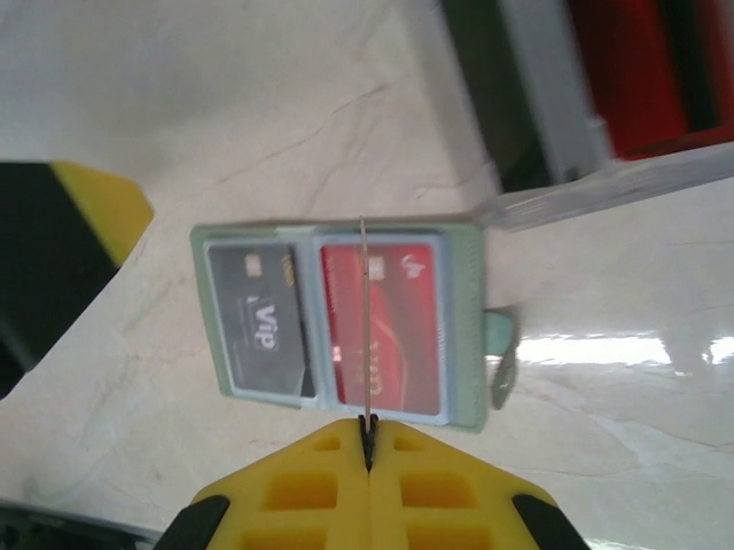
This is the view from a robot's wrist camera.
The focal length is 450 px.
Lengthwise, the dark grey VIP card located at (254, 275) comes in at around 8.5 cm.
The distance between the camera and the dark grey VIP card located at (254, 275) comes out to 24.1 cm.
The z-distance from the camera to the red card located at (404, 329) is 21.7 cm.
